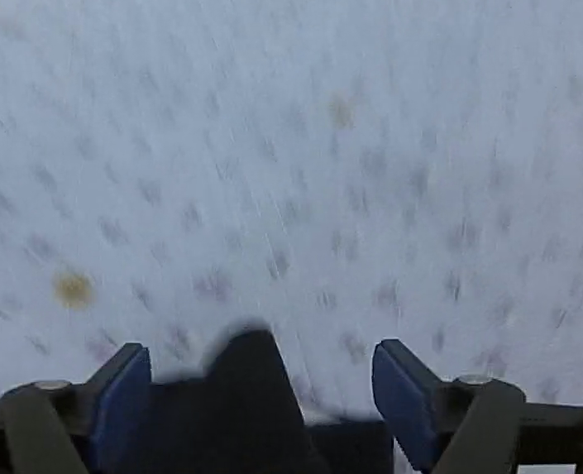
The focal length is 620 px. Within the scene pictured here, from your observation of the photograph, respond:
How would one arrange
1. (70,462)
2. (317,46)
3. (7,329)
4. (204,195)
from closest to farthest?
(70,462) < (7,329) < (204,195) < (317,46)

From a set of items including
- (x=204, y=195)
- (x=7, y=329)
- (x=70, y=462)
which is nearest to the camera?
(x=70, y=462)

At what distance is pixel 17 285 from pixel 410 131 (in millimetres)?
267

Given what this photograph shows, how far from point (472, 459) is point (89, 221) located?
0.975 ft

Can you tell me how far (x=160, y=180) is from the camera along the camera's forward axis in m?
0.361

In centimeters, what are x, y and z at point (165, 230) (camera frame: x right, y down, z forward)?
(-6.9, -0.3, 33.3)

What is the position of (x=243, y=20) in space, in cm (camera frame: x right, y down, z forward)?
(-4.1, -19.0, 51.3)

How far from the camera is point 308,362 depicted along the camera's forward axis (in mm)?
278

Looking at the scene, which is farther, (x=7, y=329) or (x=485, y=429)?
(x=7, y=329)

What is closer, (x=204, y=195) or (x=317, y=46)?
(x=204, y=195)

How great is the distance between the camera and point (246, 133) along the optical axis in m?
0.396

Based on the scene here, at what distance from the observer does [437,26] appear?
0.520 meters

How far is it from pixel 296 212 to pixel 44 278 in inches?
5.67

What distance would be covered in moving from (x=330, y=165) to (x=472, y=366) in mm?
158

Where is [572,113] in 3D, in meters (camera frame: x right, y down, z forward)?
(0.220, -0.093, 0.436)

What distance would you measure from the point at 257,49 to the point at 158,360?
29.3 centimetres

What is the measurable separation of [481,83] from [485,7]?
15.4 cm

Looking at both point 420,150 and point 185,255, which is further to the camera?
point 420,150

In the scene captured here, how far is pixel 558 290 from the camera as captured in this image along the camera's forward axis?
1.027 feet

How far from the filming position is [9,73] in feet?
1.460

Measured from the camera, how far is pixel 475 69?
0.471m

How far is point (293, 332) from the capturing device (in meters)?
0.289

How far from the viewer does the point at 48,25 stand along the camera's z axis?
0.505 m
